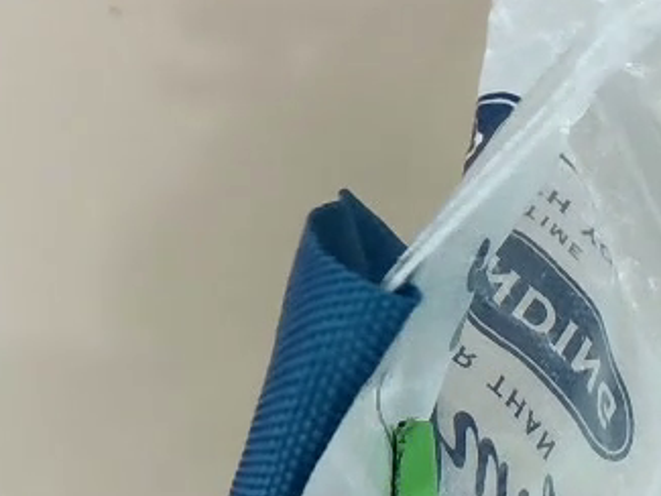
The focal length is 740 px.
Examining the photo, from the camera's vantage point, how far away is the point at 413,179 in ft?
1.135

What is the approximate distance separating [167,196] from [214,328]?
72mm

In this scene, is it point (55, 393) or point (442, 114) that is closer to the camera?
point (442, 114)

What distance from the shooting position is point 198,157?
14.00 inches

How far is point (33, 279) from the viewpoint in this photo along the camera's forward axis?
38.4cm

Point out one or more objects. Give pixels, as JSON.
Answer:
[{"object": "navy strap", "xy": [302, 395]}]

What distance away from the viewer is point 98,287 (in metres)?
0.380

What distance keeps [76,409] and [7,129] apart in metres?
0.160

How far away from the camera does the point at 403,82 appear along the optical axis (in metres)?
0.335

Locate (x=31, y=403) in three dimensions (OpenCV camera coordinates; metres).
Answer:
(-0.177, 0.090, 0.404)

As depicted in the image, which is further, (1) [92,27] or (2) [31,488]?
(2) [31,488]

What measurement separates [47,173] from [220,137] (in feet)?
0.321

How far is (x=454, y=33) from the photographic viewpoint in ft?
1.070

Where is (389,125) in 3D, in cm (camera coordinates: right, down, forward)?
(2.7, -5.8, 34.1)

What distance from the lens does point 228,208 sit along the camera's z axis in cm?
36.0

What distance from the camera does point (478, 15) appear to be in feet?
1.059

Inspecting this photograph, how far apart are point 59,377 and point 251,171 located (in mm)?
165

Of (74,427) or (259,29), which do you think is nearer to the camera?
(259,29)
